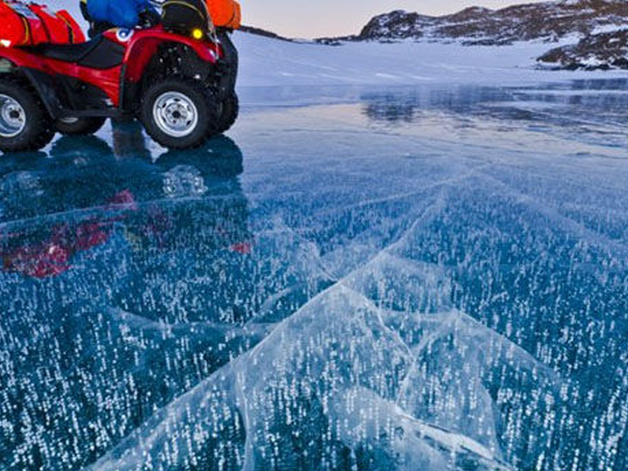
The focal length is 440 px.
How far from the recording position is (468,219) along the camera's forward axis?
2436mm

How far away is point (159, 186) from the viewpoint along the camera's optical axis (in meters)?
3.20

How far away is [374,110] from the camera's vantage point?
7802 millimetres

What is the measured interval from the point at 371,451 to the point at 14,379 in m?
0.98

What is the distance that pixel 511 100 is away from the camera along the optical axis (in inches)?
394

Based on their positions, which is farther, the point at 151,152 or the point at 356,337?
the point at 151,152

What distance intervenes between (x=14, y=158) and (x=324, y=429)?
430cm

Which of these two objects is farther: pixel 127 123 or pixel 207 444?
pixel 127 123

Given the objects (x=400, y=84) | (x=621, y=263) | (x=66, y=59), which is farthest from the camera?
(x=400, y=84)

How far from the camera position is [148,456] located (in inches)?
41.1

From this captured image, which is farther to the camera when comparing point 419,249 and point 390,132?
point 390,132

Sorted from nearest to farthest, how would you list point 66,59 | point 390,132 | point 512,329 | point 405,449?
point 405,449
point 512,329
point 66,59
point 390,132

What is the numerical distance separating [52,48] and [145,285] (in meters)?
3.51

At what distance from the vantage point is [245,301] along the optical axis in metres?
1.65

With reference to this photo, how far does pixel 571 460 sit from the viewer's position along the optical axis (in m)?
0.95

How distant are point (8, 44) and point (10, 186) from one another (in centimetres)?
152

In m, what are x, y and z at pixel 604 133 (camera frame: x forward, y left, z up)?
(5.11, -3.54, 1.24)

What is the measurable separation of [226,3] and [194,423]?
15.2ft

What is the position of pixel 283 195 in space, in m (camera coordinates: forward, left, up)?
(2.97, 0.19, 0.27)

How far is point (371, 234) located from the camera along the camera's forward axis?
90.1 inches

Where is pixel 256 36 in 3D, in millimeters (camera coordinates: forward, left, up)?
(22610, 2899, 10214)

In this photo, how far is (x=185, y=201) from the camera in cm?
285

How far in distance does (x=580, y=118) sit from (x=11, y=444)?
7.68 metres
